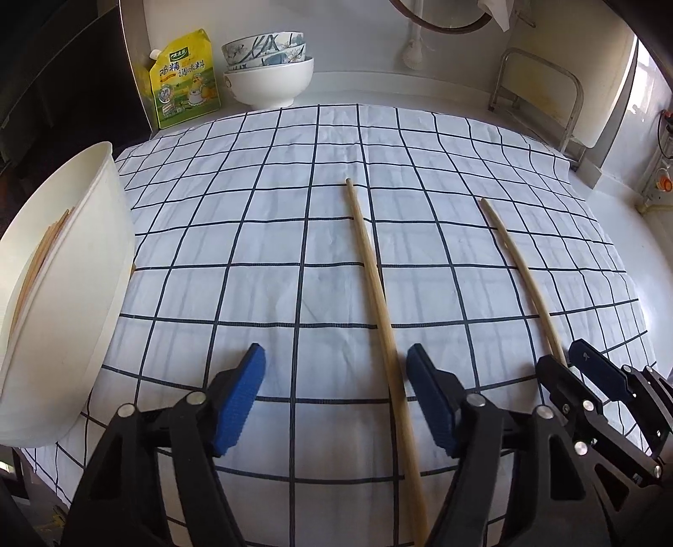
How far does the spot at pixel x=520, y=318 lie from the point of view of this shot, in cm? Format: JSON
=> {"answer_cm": 13.0}
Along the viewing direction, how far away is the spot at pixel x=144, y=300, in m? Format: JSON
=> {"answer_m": 0.137}
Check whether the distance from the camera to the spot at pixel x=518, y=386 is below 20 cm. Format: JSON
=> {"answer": true}
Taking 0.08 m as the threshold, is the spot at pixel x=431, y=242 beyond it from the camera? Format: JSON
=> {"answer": true}
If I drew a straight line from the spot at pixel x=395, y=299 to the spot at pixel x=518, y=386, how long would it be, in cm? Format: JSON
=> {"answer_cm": 8.9}
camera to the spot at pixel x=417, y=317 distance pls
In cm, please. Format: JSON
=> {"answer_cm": 13.3}
